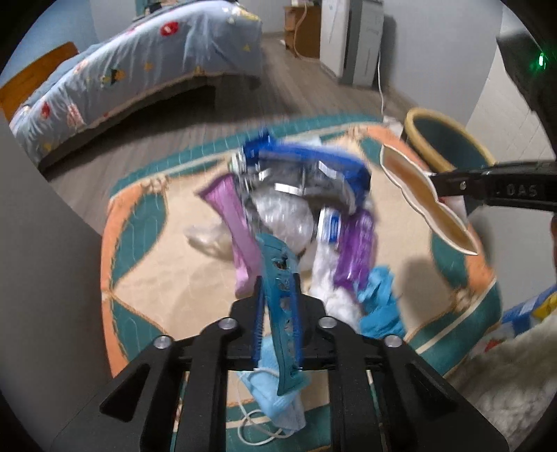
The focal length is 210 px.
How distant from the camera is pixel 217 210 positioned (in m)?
0.178

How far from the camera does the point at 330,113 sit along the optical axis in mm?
794

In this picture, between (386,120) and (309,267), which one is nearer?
(309,267)

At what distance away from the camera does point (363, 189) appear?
22.0 centimetres

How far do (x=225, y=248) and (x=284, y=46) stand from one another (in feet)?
7.828

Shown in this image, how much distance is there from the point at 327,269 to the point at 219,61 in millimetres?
809

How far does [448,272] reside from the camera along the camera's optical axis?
193 mm

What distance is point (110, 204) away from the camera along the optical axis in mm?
262

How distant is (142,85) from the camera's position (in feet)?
1.954

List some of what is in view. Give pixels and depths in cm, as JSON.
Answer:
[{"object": "cushion", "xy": [146, 243], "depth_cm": 23.3}]

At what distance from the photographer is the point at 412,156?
294 mm

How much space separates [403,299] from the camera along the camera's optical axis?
19.1cm

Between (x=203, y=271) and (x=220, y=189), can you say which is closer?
(x=220, y=189)

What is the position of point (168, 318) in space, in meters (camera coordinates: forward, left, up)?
(0.188, 0.115, -0.092)

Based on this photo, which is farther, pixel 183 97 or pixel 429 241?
pixel 183 97

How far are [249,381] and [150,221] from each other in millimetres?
226

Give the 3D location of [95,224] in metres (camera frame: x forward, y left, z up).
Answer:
(0.537, 0.634, 0.016)

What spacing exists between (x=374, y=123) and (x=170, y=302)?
1.376ft
